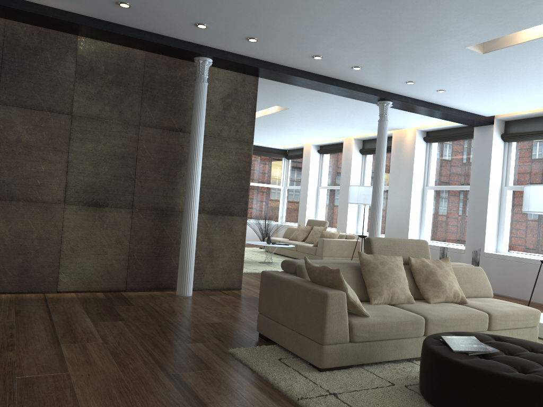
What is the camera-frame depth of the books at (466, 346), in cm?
300.2
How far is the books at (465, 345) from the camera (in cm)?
300.4
